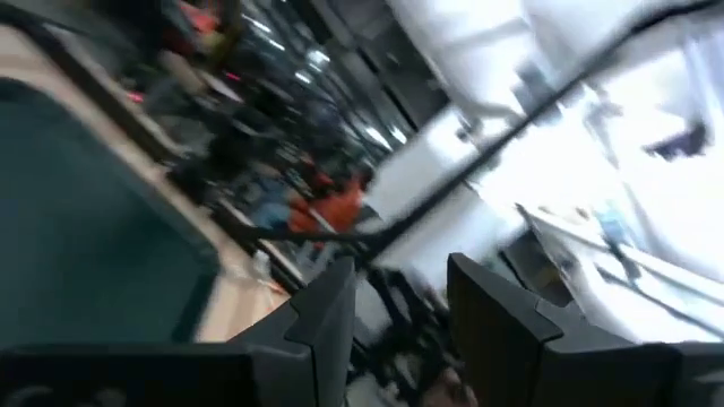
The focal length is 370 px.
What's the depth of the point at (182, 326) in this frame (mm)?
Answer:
~412 mm
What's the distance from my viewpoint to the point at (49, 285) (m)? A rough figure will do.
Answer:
~0.31 m
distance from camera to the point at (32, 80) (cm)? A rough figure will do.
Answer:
~52 cm
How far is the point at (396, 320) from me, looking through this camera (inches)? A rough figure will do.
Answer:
~38 in
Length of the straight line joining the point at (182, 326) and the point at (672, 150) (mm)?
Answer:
~3816 mm
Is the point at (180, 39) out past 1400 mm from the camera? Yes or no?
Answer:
yes
